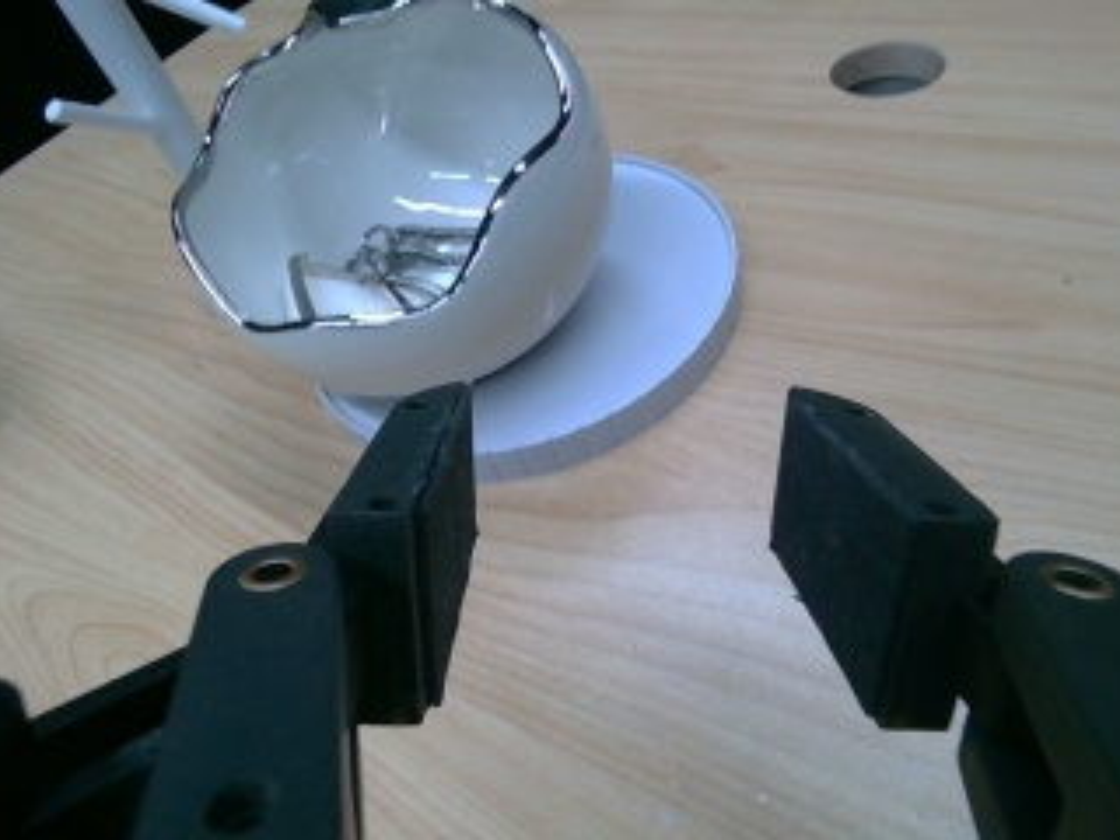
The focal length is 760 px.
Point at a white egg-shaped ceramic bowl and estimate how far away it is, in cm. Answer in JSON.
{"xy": [390, 208], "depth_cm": 29.0}
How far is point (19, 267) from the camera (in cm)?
42.9
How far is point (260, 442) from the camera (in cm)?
28.9
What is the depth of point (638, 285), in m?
0.273
